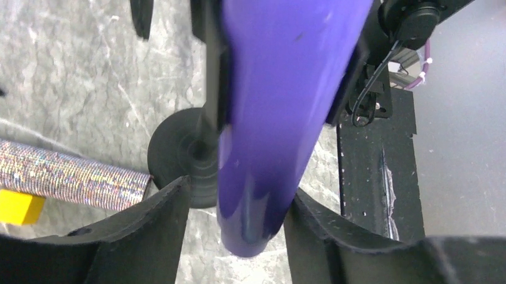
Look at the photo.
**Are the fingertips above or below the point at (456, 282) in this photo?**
Above.

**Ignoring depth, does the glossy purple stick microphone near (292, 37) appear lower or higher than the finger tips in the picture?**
Higher.

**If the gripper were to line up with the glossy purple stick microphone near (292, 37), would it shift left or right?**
Right.

